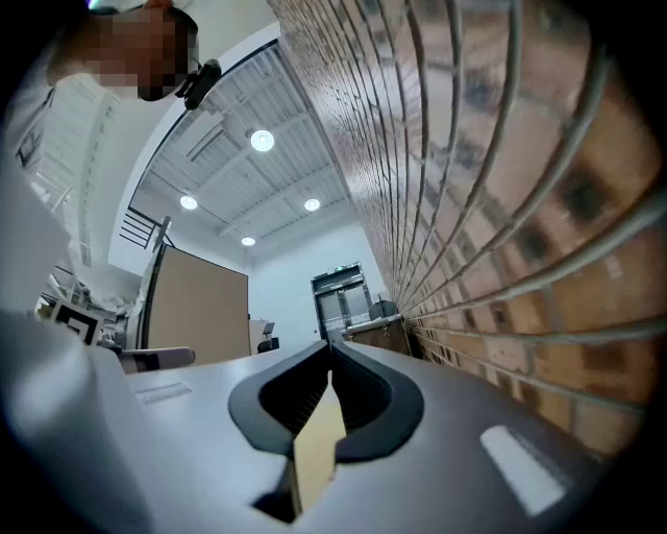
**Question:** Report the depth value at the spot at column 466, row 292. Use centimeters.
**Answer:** Roughly 24.5 centimeters from the viewpoint.

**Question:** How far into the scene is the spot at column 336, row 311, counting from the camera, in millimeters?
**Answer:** The spot at column 336, row 311 sits about 4723 millimeters away.

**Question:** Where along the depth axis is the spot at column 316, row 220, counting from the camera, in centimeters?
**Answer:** I'd say 603.7 centimeters.

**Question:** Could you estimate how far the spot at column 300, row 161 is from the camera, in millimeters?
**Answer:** It's about 4190 millimeters away.

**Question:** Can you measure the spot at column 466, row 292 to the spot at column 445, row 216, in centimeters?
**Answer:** approx 15.0 centimeters

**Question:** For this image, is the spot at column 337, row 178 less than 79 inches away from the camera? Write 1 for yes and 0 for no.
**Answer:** 0

